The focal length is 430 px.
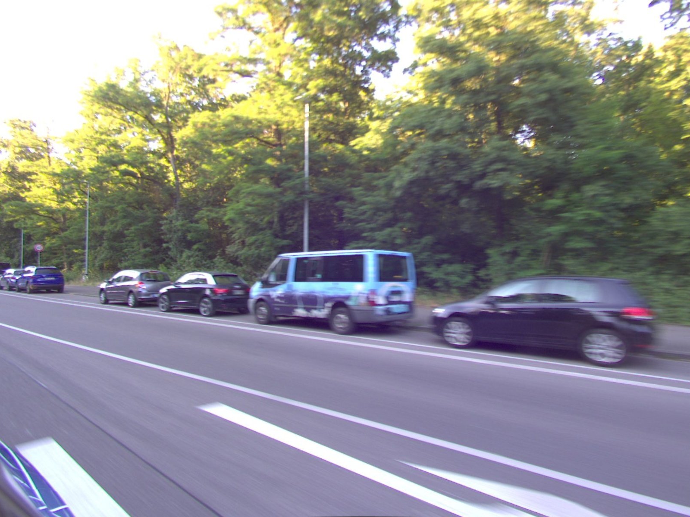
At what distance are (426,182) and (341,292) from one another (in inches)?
287

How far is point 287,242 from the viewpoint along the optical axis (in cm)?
2083

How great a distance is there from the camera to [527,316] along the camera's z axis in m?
7.58

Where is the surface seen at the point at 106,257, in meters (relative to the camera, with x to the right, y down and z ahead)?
(-20.94, -0.07, 38.97)

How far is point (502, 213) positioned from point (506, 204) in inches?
44.8

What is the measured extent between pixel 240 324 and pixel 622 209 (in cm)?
1255

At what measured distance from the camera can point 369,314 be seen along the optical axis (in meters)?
9.61

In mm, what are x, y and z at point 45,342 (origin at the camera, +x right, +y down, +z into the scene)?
(-6178, 1686, 9208)

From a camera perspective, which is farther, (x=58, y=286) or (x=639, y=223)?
(x=58, y=286)

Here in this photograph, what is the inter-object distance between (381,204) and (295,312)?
22.8 feet

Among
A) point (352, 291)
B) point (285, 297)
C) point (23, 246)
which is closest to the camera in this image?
point (352, 291)

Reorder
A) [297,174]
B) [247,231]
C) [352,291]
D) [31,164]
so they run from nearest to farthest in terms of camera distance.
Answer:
1. [352,291]
2. [297,174]
3. [247,231]
4. [31,164]

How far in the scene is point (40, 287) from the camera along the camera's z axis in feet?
86.7

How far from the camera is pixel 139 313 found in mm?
15364

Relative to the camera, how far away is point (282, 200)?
20745 millimetres

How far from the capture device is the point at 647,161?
14420 mm

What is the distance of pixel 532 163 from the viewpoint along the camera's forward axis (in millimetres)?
13416

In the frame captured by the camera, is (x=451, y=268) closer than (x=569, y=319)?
No

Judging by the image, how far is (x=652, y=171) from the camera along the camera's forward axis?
1541 cm

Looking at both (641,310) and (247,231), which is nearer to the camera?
(641,310)

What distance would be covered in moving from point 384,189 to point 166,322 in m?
8.96

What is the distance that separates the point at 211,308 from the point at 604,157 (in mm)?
12656

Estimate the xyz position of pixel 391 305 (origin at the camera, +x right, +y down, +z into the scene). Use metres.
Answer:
(1.12, 1.09, 10.17)
